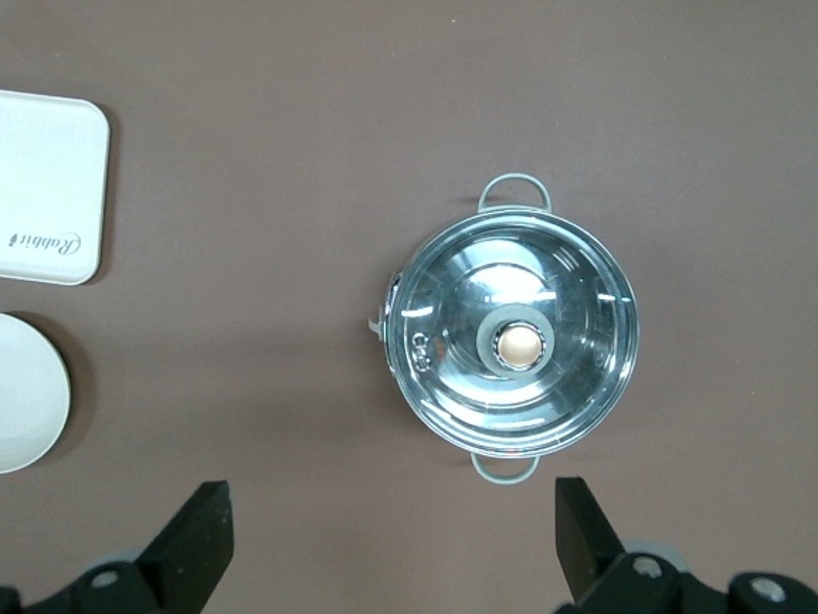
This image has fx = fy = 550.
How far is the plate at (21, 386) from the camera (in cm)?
67.4
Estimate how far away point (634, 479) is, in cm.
67.0
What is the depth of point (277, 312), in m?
0.668
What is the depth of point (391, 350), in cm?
54.8
